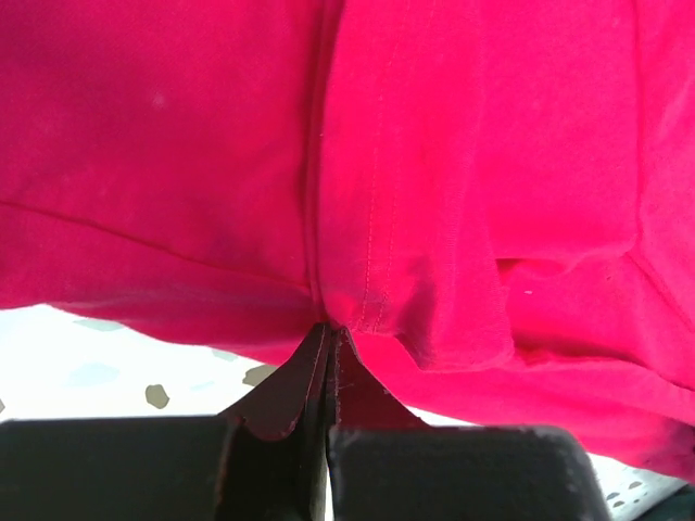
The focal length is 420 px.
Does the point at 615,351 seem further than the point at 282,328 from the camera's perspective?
Yes

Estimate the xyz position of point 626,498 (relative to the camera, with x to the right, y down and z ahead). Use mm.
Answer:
(272, 235, 419)

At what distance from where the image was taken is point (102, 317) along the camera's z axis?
0.425 ft

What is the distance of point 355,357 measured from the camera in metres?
0.11

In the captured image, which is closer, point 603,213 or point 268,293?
point 268,293

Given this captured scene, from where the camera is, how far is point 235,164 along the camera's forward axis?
123 millimetres

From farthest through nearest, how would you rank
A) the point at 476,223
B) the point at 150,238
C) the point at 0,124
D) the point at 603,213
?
the point at 603,213, the point at 476,223, the point at 150,238, the point at 0,124

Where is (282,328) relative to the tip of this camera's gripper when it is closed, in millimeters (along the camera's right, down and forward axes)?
(-17, -2, 2)

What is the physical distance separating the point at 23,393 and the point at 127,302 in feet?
0.19

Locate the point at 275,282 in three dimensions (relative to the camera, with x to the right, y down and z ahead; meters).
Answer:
(-0.026, 0.006, 0.140)

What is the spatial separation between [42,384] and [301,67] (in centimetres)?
13.8

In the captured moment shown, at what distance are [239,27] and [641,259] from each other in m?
0.20

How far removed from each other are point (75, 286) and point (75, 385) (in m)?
0.06

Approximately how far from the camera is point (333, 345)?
120 mm

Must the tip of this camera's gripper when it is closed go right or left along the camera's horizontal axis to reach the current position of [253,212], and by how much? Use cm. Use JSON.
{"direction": "left", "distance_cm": 2.3}

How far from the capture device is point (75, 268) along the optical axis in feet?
0.38

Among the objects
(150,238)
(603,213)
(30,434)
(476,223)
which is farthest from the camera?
(603,213)

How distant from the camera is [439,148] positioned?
131 mm

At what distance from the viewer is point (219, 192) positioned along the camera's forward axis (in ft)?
0.41

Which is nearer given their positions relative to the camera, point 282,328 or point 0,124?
point 0,124

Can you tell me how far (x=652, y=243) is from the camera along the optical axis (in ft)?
0.64

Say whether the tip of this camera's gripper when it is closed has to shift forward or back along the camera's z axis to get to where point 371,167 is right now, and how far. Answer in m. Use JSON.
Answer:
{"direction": "back", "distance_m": 0.019}

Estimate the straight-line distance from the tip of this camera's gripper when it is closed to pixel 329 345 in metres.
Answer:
0.03

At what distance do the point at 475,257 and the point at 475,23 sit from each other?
7.3 cm

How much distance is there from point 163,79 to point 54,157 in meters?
0.04

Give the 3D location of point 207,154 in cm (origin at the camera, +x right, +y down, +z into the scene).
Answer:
(-4.2, -3.1, 12.0)

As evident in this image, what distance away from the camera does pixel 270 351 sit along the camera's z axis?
0.16 meters
